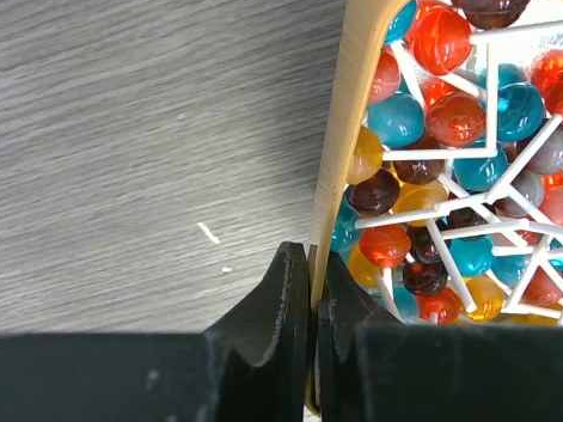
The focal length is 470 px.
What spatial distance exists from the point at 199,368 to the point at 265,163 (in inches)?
5.42

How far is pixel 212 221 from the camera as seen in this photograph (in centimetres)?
18.1

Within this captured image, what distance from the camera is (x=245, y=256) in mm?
187

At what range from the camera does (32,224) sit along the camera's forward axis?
0.18 m

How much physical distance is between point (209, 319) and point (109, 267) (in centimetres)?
4.6

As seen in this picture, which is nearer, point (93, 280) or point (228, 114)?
point (228, 114)

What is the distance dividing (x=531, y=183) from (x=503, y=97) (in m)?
0.03

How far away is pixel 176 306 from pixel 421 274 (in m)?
0.10

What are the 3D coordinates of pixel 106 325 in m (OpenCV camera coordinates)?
(-0.073, 0.048, 0.206)

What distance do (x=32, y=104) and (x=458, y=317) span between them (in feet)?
0.52

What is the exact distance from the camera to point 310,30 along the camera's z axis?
14.7 centimetres

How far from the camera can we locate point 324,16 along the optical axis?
14.5cm

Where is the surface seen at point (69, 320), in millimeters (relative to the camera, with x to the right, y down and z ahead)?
(-88, 46, 205)

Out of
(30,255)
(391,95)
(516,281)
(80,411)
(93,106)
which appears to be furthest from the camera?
(30,255)

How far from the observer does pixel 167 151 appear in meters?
0.17

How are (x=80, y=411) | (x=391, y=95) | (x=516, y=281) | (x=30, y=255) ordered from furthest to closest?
(x=30, y=255) → (x=516, y=281) → (x=391, y=95) → (x=80, y=411)

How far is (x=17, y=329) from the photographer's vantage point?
0.21 metres

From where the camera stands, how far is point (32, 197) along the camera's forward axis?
0.589 feet

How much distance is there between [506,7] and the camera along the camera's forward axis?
104 millimetres

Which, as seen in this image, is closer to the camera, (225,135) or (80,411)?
(80,411)

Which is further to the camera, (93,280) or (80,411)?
(93,280)

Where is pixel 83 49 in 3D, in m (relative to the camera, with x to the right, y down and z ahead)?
(-0.063, -0.052, 0.154)

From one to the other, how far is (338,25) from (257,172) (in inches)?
2.27
